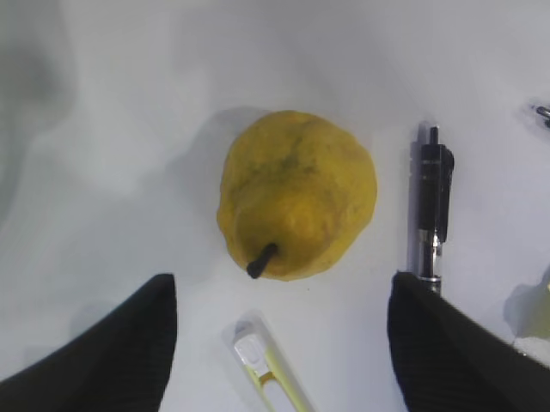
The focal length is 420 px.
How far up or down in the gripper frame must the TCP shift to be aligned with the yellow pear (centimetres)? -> Jog 2.2 cm up.
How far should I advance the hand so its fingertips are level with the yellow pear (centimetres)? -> About 2.6 cm.
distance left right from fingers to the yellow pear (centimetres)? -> 0.5 cm to the right.
